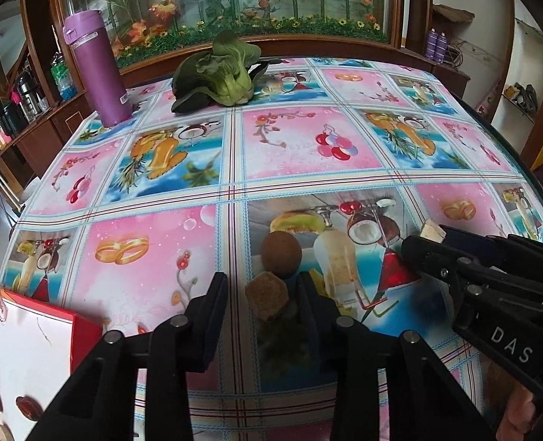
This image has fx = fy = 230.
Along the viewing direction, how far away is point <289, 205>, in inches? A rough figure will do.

It's roughly 6 inches from the lens.

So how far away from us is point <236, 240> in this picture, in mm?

147 millimeters or so.

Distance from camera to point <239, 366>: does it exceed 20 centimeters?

Nope.

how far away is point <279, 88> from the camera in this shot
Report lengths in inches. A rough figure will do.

Close to 12 inches.

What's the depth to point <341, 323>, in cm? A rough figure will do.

Approximately 7 centimeters.

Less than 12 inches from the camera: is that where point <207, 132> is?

Yep.

